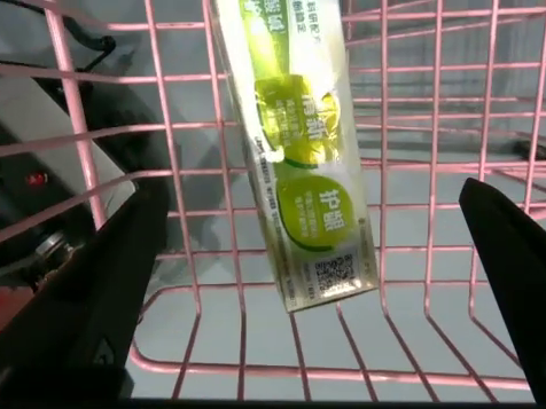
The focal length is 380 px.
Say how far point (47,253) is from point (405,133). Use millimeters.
Approximately 667 mm.
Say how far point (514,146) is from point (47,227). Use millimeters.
Approximately 833 mm.
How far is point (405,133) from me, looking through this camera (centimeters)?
Approximately 69.9 cm.
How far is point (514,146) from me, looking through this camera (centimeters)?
Approximately 67.5 cm.
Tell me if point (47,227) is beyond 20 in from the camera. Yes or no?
Yes.
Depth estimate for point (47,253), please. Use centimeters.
Approximately 63.7 cm.
